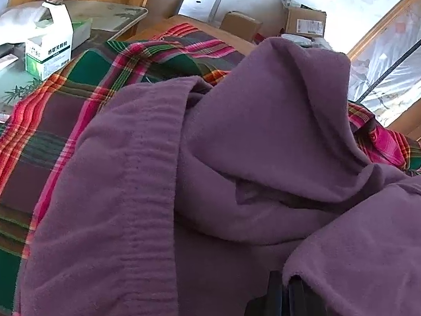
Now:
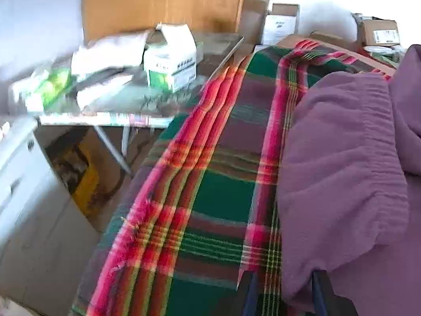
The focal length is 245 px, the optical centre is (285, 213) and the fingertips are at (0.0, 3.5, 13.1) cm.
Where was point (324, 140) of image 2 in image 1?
[72, 206]
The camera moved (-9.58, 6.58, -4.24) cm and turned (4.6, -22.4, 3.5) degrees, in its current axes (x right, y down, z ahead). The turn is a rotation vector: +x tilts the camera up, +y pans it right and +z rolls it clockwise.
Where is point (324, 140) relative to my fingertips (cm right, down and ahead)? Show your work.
In image 1: (72, 206)
Lens distortion: too large to triangulate
Depth ≈ 16.2 cm
Right of the camera ≈ 2.7 cm
Down from the camera ≈ -5.0 cm
From the fingertips = (right, down, depth) - fingertips = (2.7, -5.0, 16.2) - (0.0, 3.5, 13.1) = (2.7, -8.5, 3.1) cm
Is that point where the fingertips would close? no
